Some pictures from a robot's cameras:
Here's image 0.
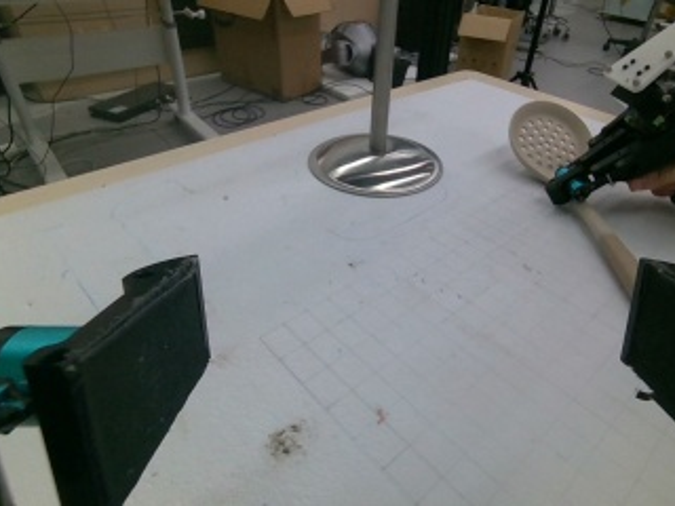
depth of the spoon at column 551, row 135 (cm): 49.3
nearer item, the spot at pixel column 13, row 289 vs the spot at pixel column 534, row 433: spot at pixel column 534, row 433
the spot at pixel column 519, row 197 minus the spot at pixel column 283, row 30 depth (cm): -164.6
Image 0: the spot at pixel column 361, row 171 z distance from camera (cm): 48.3
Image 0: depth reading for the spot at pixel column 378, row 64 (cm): 44.5
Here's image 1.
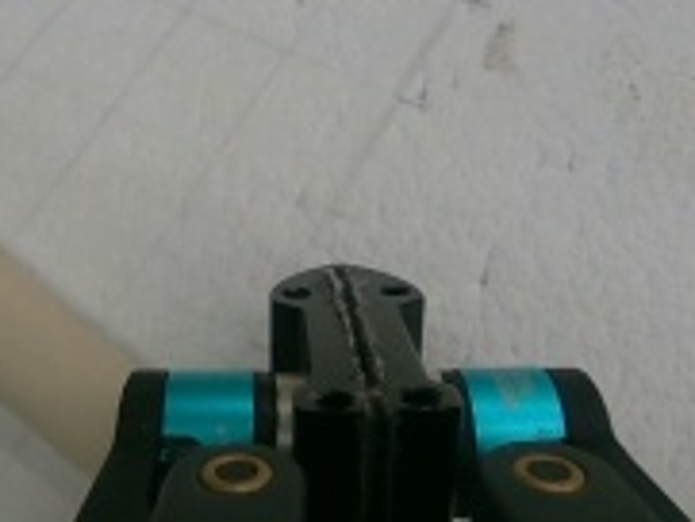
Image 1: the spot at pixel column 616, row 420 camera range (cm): 11.0
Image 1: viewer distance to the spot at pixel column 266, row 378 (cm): 8.4
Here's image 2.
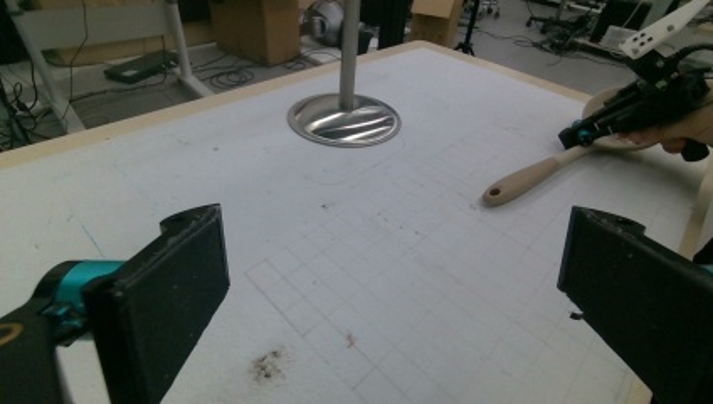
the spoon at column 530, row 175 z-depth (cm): 38.4
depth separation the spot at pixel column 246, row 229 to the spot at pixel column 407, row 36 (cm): 237.9
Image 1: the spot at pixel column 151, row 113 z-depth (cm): 13.1
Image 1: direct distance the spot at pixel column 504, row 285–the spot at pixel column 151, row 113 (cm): 6.0
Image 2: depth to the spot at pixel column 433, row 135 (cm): 47.4
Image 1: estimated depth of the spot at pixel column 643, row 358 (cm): 11.4
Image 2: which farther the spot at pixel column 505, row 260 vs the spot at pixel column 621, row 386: spot at pixel column 505, row 260
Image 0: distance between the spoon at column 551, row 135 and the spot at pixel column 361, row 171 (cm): 21.7
